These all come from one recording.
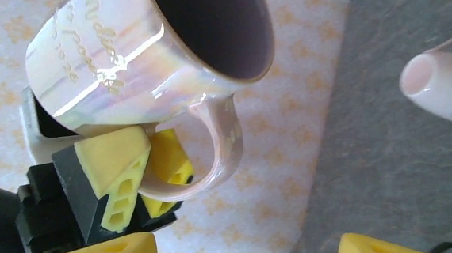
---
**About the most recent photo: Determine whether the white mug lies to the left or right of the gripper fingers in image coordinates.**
right

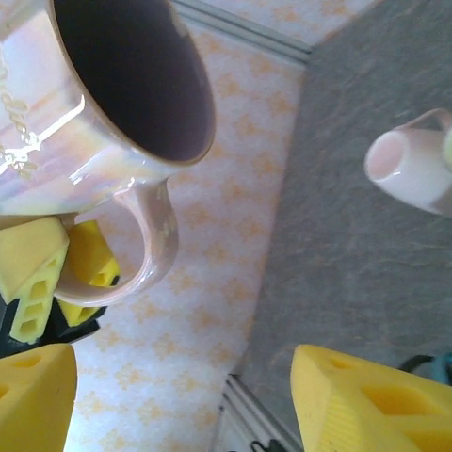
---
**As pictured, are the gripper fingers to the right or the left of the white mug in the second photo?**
left

